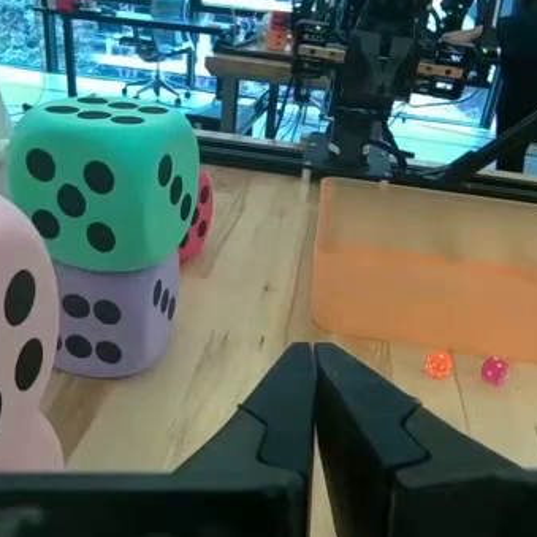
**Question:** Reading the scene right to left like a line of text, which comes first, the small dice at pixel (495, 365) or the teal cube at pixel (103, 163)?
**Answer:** The small dice

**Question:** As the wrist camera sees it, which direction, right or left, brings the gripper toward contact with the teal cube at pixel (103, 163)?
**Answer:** Left

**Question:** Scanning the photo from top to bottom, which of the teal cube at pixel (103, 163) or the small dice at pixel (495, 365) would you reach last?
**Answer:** The small dice

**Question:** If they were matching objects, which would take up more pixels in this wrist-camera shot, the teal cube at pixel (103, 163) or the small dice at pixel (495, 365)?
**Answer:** The teal cube

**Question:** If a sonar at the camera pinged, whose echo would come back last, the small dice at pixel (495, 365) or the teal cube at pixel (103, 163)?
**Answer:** The small dice

